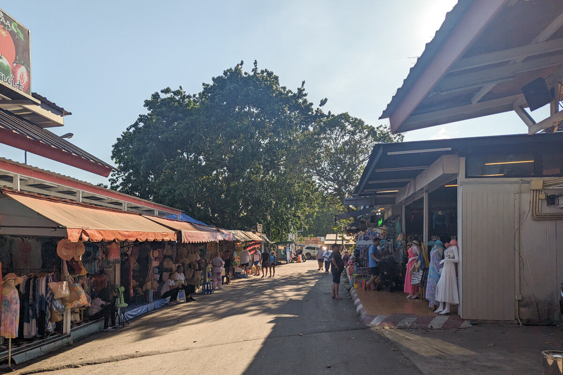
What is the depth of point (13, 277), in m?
6.953
